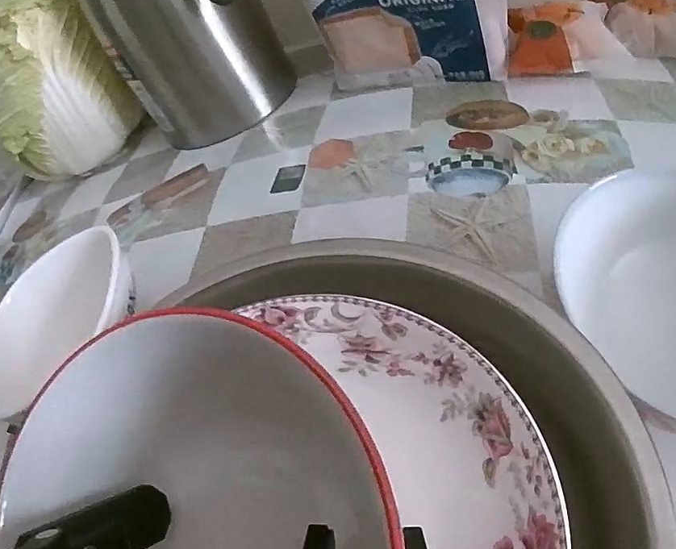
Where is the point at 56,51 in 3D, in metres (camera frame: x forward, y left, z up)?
(0.342, 0.231, 0.206)

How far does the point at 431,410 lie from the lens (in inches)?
6.09

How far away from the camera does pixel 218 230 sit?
0.32 metres

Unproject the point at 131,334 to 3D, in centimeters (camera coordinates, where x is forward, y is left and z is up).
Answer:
(12.1, 5.4, -1.3)

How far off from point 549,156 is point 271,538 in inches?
9.79

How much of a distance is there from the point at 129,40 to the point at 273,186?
0.565ft

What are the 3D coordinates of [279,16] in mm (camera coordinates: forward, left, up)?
(455, 59, 268)

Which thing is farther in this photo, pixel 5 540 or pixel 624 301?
pixel 624 301

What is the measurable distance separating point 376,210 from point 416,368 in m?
0.14

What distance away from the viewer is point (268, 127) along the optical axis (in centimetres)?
38.1

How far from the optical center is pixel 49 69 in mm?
346

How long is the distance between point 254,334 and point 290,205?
20.4cm

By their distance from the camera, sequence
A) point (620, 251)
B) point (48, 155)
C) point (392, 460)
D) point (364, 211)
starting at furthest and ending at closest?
1. point (48, 155)
2. point (364, 211)
3. point (620, 251)
4. point (392, 460)

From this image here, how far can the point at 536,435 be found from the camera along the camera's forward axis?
11.9 centimetres

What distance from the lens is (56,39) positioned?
0.34m

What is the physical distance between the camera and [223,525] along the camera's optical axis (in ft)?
0.46

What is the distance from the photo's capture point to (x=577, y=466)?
11.5 centimetres

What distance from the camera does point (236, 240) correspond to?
0.995ft

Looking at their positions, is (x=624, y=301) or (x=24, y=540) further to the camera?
(x=624, y=301)

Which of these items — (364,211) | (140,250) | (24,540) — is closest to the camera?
(24,540)

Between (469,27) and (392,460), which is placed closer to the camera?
(392,460)

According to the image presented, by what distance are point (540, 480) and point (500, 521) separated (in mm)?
22

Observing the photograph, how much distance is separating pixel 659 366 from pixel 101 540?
193 millimetres
